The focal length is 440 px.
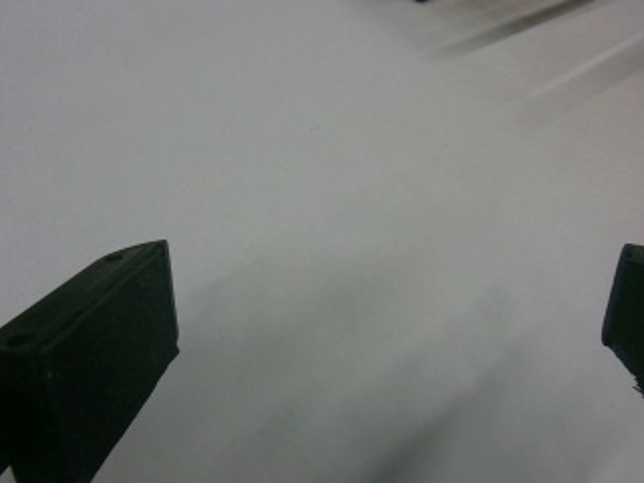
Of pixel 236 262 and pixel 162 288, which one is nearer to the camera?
pixel 162 288

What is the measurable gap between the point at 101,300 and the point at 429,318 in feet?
0.36

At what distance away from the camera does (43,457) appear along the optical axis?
0.199 ft

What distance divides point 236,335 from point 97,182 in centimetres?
9.0

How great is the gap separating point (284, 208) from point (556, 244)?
11.1 cm

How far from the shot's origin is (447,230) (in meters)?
0.17

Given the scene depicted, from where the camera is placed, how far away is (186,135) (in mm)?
198

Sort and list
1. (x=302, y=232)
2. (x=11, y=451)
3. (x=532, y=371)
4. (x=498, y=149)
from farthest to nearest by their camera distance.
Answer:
(x=498, y=149) → (x=302, y=232) → (x=532, y=371) → (x=11, y=451)

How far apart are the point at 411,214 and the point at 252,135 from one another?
0.08m

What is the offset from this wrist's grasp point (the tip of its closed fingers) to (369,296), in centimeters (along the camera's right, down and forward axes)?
(0.0, 1.2, 4.2)

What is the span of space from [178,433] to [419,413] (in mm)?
71

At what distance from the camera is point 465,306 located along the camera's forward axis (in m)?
0.15

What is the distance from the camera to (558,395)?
0.446ft

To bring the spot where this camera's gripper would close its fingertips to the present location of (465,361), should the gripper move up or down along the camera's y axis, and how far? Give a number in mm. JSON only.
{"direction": "down", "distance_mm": 32}

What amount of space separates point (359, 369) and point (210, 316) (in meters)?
0.05

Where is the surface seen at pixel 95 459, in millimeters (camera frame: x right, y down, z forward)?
(-34, 33, 67)

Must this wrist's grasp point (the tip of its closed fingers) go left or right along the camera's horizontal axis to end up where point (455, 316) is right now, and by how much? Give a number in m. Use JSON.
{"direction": "right", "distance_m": 0.031}

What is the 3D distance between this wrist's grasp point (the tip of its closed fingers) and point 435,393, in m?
0.05

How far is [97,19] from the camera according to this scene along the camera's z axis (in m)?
0.25

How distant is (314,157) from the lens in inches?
7.62

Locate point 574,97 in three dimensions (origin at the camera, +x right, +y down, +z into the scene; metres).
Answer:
(0.139, -0.080, 0.232)

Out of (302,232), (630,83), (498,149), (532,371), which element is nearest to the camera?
(532,371)

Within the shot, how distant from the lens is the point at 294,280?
15.7 centimetres

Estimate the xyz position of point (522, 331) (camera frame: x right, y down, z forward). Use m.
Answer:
(0.070, 0.031, 0.149)

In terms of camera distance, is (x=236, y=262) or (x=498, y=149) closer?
(x=236, y=262)

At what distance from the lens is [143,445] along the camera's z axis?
12.4 centimetres

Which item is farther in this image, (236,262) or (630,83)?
(630,83)
